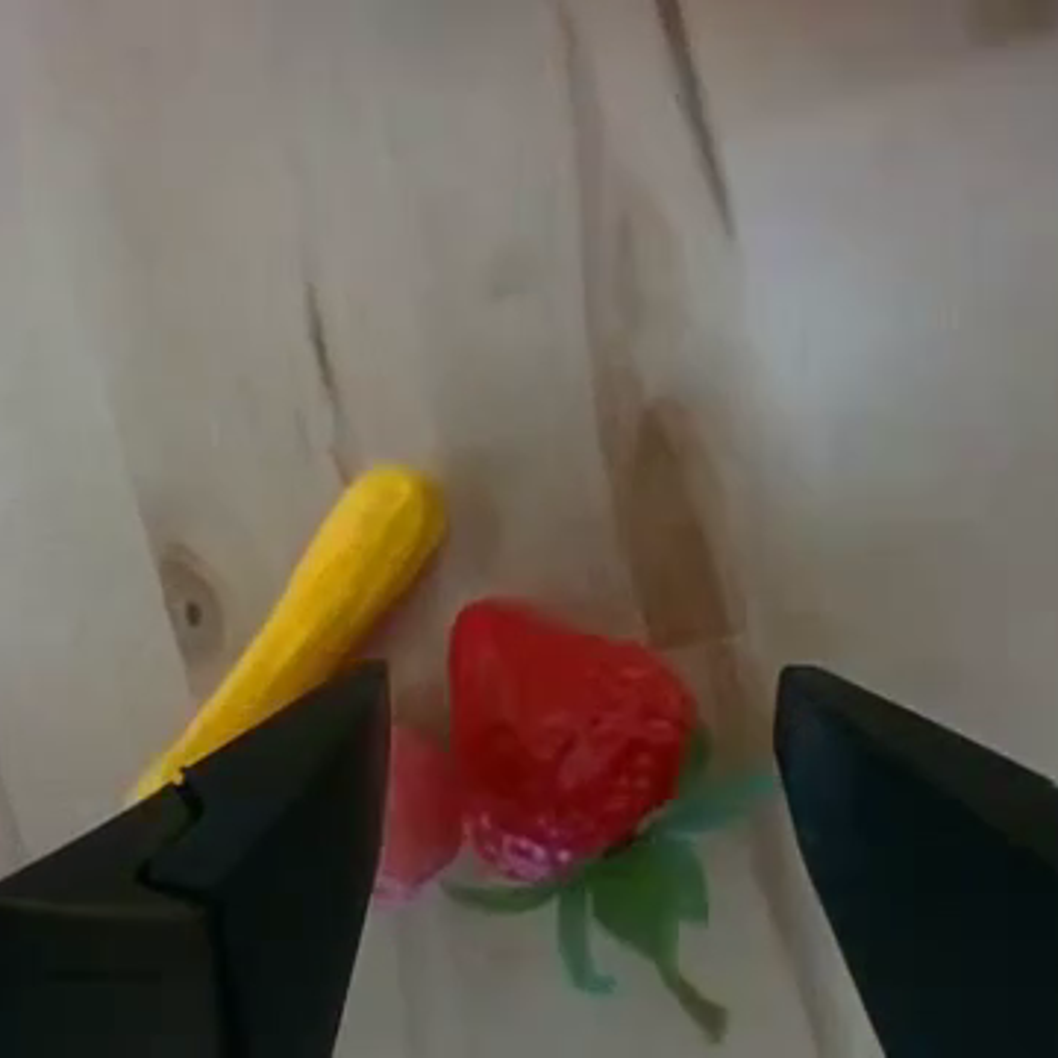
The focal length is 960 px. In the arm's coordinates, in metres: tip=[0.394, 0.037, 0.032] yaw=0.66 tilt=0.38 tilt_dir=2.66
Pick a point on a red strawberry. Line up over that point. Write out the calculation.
Red strawberry: at (562, 733)
Where the gripper would land: (590, 697)
Gap right in the picture ~ -0.004 m
Gap up in the picture ~ -0.005 m
Picture right, in the arm's axes = (cos(yaw), sin(yaw)) = (cos(0.66), sin(0.66)) = (0.790, 0.613)
Picture up, in the arm's axes = (-sin(yaw), cos(yaw)) = (-0.613, 0.790)
Move = gap right * picture right + gap up * picture up = -0.004 * (0.790, 0.613) + (-0.005) * (-0.613, 0.790) = (0.000, -0.006) m
New position = tip + move = (0.394, 0.037) + (0.000, -0.006) = (0.394, 0.031) m
Distance to move = sqrt(0.000**2 + (-0.006)**2) = 0.006 m
Lined up to begin with (within 0.02 m)? 0.006 < 0.02, so yes
